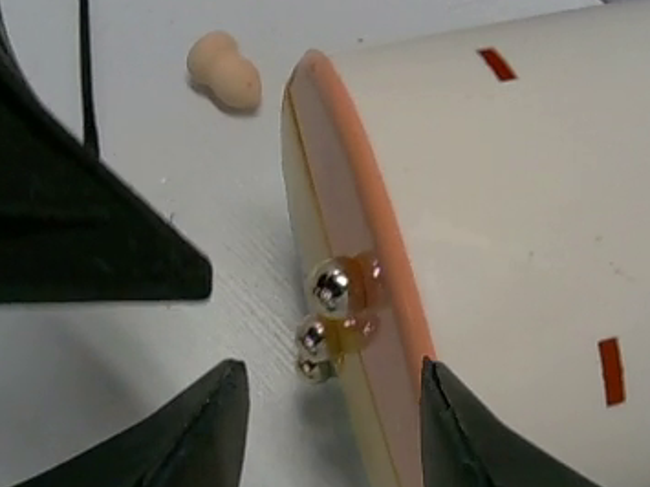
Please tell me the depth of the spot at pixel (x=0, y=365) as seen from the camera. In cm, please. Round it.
45 centimetres, roughly.

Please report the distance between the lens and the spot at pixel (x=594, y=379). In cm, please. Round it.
It's 22 centimetres away.

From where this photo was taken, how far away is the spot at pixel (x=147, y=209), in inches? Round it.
8 inches.

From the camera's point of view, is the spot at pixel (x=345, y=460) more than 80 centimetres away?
No

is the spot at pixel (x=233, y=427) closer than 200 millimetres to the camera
Yes

